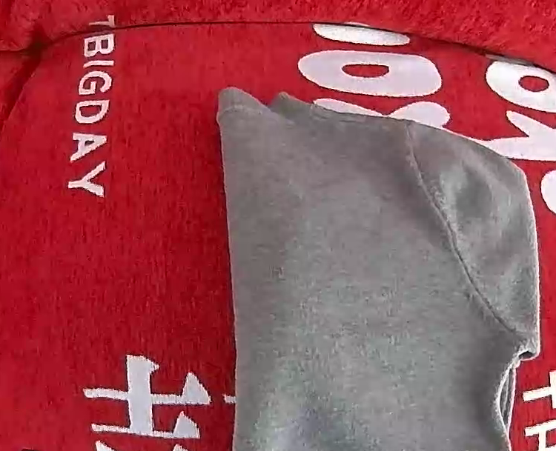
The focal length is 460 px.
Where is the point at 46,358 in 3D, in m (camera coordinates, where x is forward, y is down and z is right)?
(0.300, 0.095, -0.175)

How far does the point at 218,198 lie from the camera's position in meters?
0.352

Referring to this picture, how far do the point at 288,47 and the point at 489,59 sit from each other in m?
0.215

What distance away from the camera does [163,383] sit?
295 millimetres

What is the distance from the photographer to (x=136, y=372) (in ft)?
0.974

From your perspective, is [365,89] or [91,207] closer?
[91,207]

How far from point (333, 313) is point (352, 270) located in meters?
0.030

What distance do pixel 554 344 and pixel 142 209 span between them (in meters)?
0.356

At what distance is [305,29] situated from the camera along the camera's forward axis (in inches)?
16.99

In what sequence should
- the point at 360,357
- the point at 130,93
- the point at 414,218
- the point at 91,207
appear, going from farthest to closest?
the point at 130,93 → the point at 91,207 → the point at 414,218 → the point at 360,357

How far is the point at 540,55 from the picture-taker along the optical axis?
0.415 meters

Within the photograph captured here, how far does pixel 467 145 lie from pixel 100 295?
0.306 meters

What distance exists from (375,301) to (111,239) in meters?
0.201

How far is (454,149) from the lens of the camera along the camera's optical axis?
1.093ft

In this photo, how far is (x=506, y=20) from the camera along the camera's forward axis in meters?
0.373

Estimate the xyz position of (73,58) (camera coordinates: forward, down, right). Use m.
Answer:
(0.418, -0.182, -0.204)

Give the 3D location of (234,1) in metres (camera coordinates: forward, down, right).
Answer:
(0.390, -0.213, -0.036)

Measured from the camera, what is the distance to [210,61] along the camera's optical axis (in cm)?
41.3

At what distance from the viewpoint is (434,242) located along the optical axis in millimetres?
295

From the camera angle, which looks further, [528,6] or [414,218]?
[528,6]

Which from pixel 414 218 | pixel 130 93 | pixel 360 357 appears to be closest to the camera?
pixel 360 357

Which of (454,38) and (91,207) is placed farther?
(454,38)

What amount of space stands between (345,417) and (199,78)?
31.4 cm
